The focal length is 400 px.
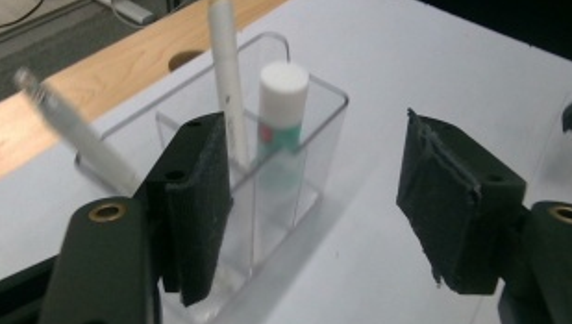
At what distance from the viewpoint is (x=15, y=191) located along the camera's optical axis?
263mm

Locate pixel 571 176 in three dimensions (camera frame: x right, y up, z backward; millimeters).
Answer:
(226, -12, -315)

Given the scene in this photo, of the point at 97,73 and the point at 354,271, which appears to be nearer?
the point at 354,271

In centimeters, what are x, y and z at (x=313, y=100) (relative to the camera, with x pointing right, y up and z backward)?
(1.6, 3.4, -22.8)

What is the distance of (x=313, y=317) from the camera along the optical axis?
221 millimetres

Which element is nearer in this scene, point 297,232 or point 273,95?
point 273,95

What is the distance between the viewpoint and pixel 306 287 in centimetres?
23.2

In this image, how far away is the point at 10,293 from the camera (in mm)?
69

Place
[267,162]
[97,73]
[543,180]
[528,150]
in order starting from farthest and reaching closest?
[97,73] > [528,150] > [543,180] > [267,162]

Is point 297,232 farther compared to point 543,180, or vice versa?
point 543,180

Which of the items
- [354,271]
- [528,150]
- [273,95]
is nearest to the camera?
[273,95]

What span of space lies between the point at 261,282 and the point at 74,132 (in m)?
0.133

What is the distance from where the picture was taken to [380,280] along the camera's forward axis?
240 mm

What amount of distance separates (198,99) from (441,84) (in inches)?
10.46

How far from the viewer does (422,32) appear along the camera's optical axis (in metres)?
0.441

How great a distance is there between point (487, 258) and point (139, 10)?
65.19 inches

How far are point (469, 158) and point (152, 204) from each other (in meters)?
0.070

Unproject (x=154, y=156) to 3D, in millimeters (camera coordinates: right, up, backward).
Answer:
(-62, 2, -190)

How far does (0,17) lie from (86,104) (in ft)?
4.863

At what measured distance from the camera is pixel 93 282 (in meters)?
0.059

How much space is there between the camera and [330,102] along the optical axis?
8.77 inches

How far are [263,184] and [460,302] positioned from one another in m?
0.151

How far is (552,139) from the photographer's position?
34.2 cm
